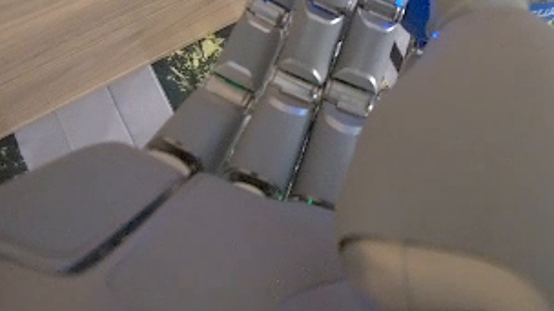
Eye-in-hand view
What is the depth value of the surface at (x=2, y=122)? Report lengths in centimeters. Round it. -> Approx. 47 centimeters
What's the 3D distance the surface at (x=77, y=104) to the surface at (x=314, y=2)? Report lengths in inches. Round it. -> Approx. 18 inches
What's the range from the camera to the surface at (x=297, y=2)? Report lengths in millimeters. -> Approx. 117 millimeters
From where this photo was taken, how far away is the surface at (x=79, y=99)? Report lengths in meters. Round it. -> Approx. 0.50 meters
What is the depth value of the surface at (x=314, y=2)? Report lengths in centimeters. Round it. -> Approx. 11 centimeters
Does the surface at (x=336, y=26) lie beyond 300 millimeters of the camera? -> No
